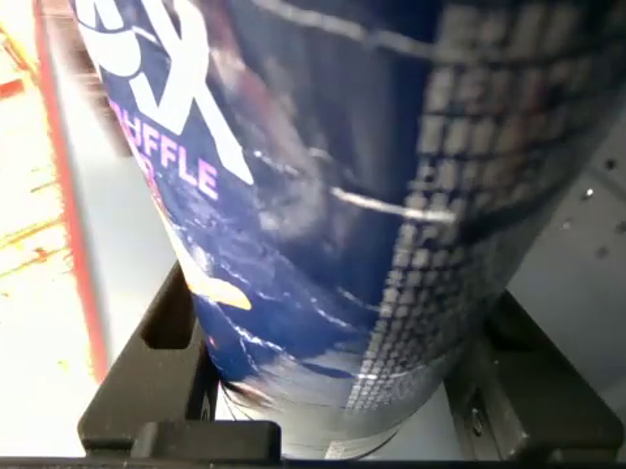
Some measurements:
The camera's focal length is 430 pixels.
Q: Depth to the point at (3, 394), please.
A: 44 inches
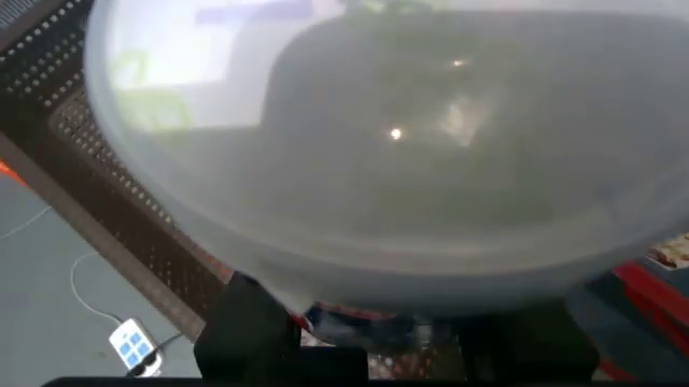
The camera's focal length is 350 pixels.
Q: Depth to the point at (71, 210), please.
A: 12 inches
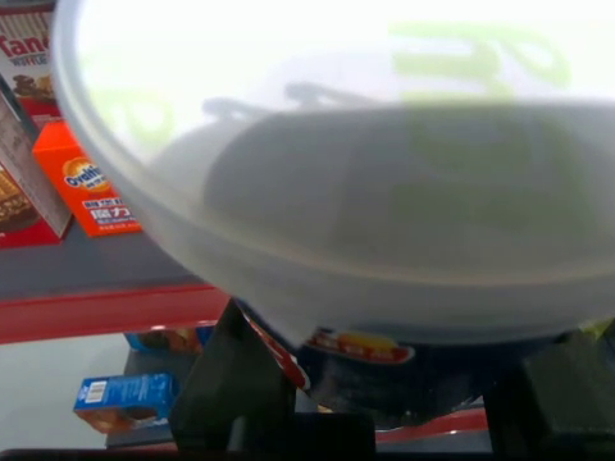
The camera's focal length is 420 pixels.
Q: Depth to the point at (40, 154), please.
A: 13 inches
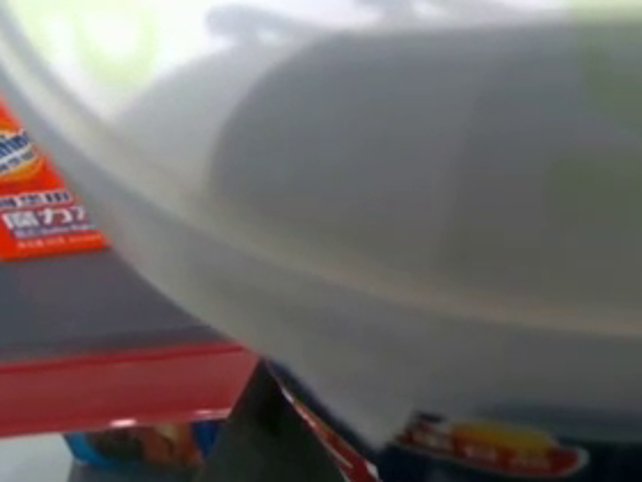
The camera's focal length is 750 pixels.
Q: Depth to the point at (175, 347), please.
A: 15 inches
